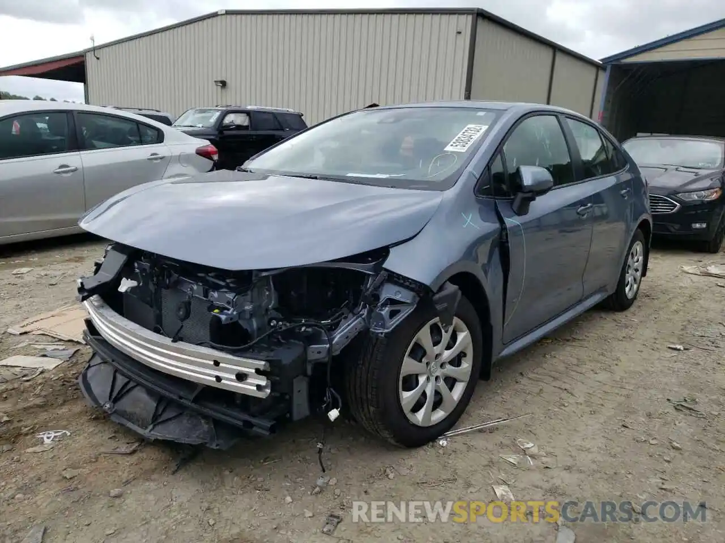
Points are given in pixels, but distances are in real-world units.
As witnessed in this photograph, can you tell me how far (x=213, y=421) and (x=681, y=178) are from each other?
293 inches

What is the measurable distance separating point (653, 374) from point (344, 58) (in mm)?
14576

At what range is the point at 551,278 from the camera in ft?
11.3

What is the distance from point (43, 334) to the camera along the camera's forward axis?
3.87 m

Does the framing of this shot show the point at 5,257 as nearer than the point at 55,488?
No

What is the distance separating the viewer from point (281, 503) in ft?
7.65

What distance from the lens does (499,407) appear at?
3170 mm

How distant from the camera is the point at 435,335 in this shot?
2.68m

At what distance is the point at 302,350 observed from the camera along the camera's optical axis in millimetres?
2244

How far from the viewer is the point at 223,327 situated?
7.59 feet

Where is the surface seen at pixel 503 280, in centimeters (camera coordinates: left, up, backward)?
(-71, -5, -295)

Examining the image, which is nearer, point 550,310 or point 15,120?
point 550,310

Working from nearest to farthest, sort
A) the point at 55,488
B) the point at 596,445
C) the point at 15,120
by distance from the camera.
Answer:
1. the point at 55,488
2. the point at 596,445
3. the point at 15,120

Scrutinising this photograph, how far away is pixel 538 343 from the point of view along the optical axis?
4164 millimetres

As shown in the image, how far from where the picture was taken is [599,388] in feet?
11.4

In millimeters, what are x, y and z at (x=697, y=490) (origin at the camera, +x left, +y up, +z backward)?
(-1441, -944, -2508)

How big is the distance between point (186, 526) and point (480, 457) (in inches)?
51.5

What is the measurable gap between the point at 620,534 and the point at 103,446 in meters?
2.22

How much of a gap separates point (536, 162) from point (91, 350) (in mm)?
2941

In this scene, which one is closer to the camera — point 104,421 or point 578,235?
point 104,421

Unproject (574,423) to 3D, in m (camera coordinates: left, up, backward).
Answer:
(-1.11, -0.80, -3.05)

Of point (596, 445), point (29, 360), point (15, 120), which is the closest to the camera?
point (596, 445)

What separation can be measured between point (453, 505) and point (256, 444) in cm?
95
